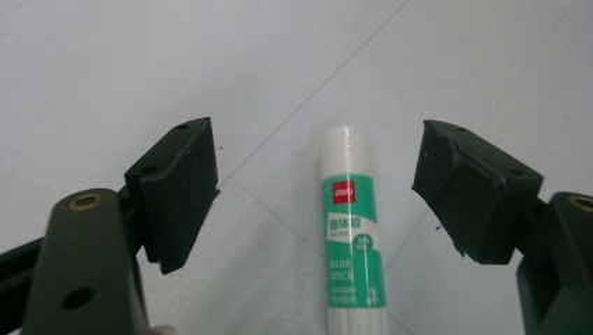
Operator: How much does the green label measure along its longest side?
Robot: 5.5 centimetres.
Operator: 4 centimetres wide hole, the green label pass or not
(yes/no)
Robot: Yes.
Operator: Calculate the distance from the glue stick at (357,316) to the green label at (354,272).
Robot: 1.6 centimetres.
